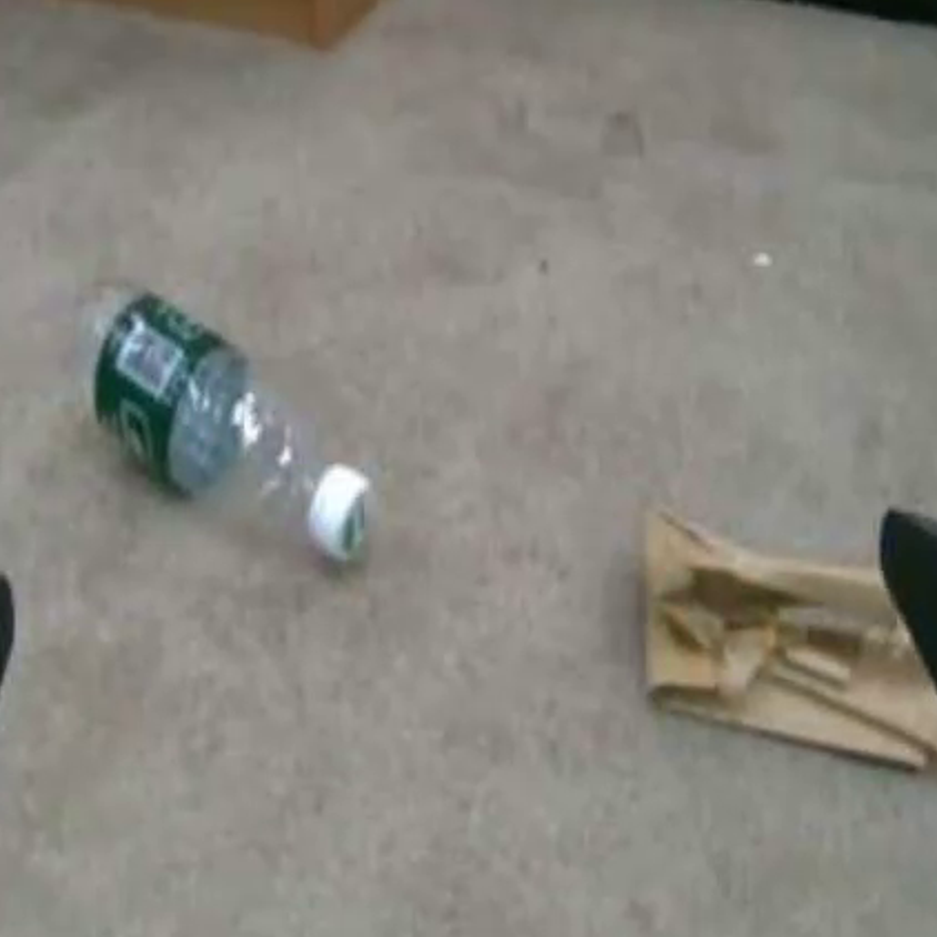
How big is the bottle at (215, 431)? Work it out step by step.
True size ≈ 16.9 cm
Edges: (84, 319), (361, 556)
Size in the image = √((361 - 84)² + (556 - 319)²) = 365 px
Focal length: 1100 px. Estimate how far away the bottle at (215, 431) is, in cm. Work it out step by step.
Depth = focal length · true size / size in the image = 1100 · 16.9 / 365 = 50.9 cm
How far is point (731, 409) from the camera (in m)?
0.633
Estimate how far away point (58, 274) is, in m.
0.716
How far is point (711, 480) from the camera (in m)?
0.586
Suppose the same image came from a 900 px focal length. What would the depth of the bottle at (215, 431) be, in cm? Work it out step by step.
Depth = focal length · true size / size in the image = 900 · 16.9 / 365 = 41.7 cm
